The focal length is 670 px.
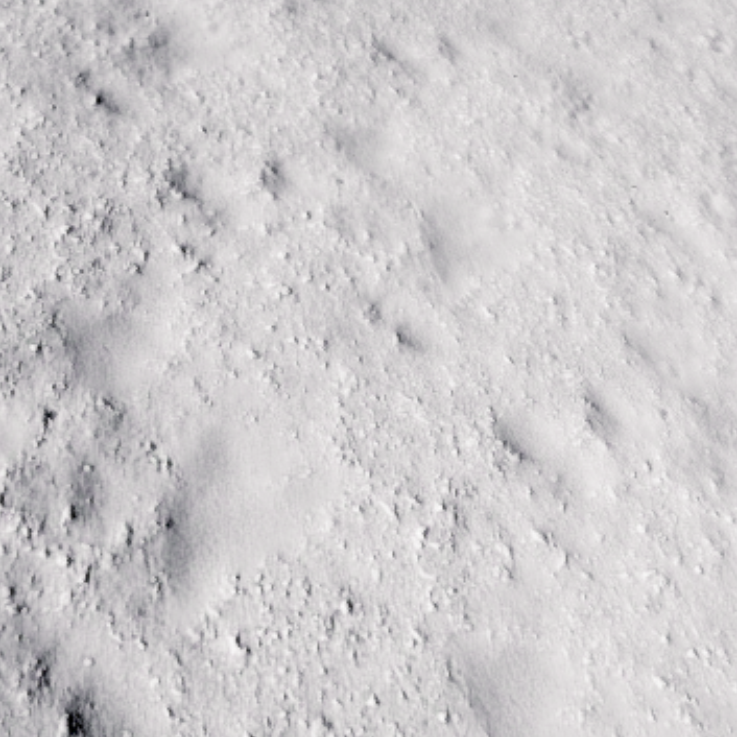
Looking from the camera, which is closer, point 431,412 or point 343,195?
point 431,412

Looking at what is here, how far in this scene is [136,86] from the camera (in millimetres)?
7104

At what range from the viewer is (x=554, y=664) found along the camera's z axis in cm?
571

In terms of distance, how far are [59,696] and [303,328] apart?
350 centimetres

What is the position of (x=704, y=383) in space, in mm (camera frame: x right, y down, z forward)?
(3562, 98, 7844)

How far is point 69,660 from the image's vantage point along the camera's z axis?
4421 mm

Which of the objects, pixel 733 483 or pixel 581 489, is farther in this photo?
pixel 733 483

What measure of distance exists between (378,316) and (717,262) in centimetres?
485

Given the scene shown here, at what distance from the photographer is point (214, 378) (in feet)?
19.0

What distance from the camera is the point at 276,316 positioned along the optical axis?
6.34 metres

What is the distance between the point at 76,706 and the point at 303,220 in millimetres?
4777

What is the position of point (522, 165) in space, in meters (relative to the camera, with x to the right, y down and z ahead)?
(1.96, -2.67, 8.78)

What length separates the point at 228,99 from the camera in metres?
7.54

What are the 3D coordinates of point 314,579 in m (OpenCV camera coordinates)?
(-0.45, 1.59, 5.34)

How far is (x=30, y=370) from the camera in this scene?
16.8 ft

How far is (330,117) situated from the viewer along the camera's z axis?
801cm

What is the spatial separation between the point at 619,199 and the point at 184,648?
24.5 ft

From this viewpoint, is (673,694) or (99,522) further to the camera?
(673,694)

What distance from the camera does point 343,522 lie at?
564 centimetres

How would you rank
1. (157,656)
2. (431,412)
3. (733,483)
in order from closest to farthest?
(157,656)
(431,412)
(733,483)

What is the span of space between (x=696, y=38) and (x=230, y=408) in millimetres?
11353

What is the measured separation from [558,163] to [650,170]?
1.46 metres

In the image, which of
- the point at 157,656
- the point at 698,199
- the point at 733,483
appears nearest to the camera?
the point at 157,656
